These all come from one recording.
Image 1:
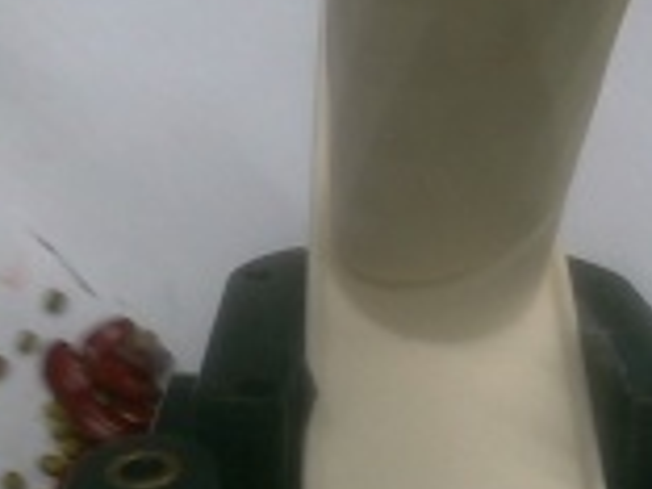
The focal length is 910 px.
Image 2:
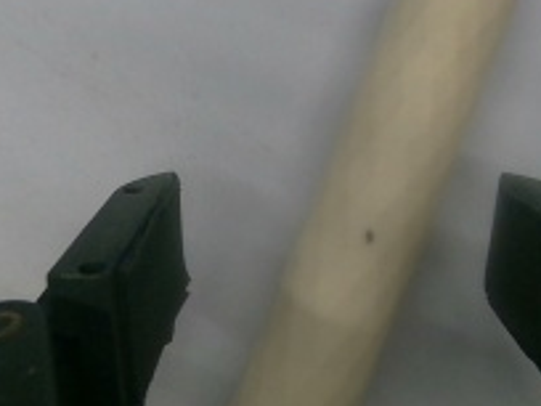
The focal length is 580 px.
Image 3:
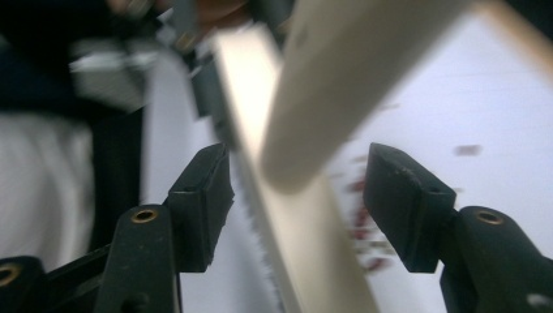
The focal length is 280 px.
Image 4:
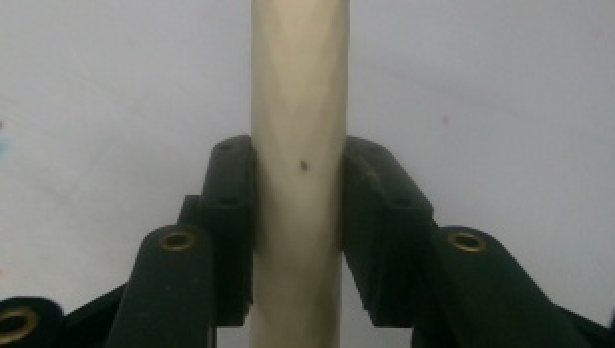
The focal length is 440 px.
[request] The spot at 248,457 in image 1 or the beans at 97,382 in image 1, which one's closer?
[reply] the spot at 248,457 in image 1
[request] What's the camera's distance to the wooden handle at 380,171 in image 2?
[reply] ~0.105 m
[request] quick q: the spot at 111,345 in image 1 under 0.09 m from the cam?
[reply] no
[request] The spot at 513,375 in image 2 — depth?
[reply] ~0.112 m
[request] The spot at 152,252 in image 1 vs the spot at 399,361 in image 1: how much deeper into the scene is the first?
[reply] ~0.135 m
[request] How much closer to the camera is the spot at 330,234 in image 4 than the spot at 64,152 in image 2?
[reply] 0.028 m
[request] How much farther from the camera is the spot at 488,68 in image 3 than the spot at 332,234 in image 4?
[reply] 0.303 m
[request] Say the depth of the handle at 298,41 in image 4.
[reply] ~0.087 m
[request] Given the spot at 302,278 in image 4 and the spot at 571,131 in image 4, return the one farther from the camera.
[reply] the spot at 571,131 in image 4
